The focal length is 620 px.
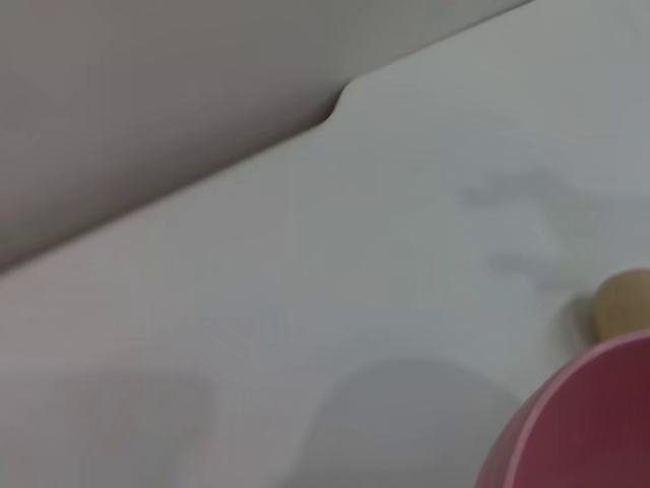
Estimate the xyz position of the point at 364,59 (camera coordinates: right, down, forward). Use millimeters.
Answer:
(32, -132, 437)

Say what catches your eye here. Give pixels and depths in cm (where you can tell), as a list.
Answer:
- ball [622, 303]: 34.2 cm
- pink bowl [589, 428]

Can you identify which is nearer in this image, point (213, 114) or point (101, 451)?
point (101, 451)

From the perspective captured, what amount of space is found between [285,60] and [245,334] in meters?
0.17

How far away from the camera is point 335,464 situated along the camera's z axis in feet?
0.95

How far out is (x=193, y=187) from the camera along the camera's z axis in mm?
368

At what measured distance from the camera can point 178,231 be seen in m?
0.35

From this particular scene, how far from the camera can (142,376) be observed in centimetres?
29.5

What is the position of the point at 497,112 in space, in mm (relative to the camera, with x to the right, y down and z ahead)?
(133, -100, 462)

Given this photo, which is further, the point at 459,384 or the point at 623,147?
the point at 623,147

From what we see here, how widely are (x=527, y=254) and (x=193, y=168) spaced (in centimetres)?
21.6

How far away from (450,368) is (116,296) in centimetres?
17.8

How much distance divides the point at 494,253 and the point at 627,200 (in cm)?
12.4

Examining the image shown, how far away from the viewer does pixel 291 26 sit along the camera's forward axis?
1.180ft

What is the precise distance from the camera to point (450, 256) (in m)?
0.37

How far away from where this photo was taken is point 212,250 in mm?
344

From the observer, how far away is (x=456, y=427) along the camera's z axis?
31.2 centimetres
